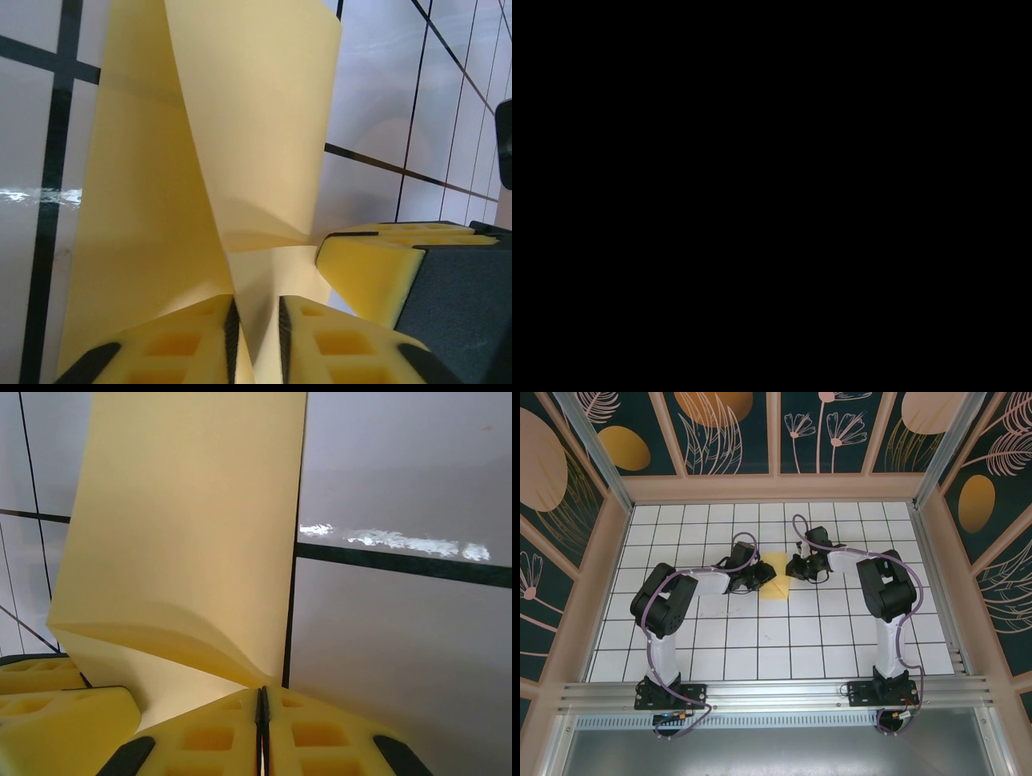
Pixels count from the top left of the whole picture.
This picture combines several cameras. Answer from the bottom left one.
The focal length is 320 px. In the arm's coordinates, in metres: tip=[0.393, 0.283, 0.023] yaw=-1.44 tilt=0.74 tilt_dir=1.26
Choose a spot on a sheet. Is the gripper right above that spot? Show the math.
Sheet: at (185, 512)
Spot straight below the gripper: (281, 691)
Offset right in the picture ~ -0.036 m
Offset up in the picture ~ 0.057 m
Picture right, in the arm's axes = (cos(yaw), sin(yaw)) = (cos(-1.44), sin(-1.44)) = (0.130, -0.991)
Picture up, in the arm's axes = (-sin(yaw), cos(yaw)) = (0.991, 0.130)
Move = offset right * picture right + offset up * picture up = -0.036 * (0.130, -0.991) + 0.057 * (0.991, 0.130) = (0.052, 0.043) m
Target = tip + move = (0.393, 0.283) + (0.052, 0.043) = (0.445, 0.326) m
Distance to move = sqrt(0.052**2 + 0.043**2) = 0.067 m
Lined up (within 0.02 m)? 0.067 >= 0.02, so no
